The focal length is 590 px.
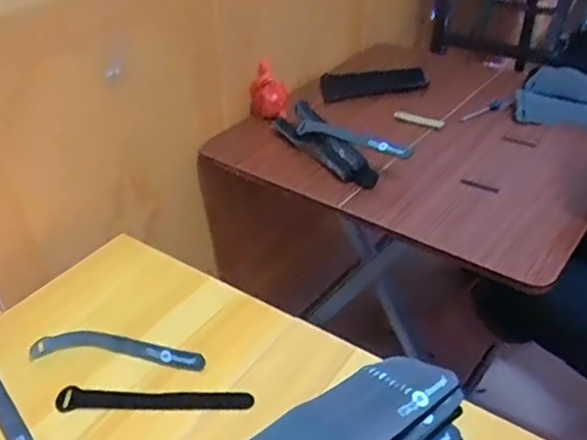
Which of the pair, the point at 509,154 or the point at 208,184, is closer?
the point at 509,154

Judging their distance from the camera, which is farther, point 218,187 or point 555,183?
point 218,187

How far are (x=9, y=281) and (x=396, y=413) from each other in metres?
0.527

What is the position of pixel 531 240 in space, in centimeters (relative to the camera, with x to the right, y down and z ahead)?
(34.2, 3.0, 84.2)

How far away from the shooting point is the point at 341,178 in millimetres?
844

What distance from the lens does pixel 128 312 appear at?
72.1 cm

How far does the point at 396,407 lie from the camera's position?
448 millimetres

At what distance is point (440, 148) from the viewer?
93.0cm

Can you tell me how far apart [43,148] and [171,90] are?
0.233m

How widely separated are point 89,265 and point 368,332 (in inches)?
19.96

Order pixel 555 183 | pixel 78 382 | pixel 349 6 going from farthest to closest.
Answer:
pixel 349 6 > pixel 555 183 > pixel 78 382

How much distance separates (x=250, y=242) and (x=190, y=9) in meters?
0.417

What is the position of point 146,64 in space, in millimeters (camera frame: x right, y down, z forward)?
(-213, -226, 849)

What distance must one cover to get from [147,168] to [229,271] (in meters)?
0.298

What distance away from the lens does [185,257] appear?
102.2cm

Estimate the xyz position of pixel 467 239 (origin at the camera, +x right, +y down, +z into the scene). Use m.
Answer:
(0.271, 0.030, 0.911)

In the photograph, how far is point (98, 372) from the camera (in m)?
0.616

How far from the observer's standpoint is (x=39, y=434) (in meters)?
0.561

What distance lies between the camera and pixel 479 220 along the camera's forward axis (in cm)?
89.5

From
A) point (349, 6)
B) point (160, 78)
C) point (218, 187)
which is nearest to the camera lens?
point (160, 78)

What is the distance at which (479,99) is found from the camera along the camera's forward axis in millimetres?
1040

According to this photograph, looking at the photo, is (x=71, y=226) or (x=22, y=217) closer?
(x=22, y=217)

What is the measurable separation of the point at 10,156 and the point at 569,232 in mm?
713
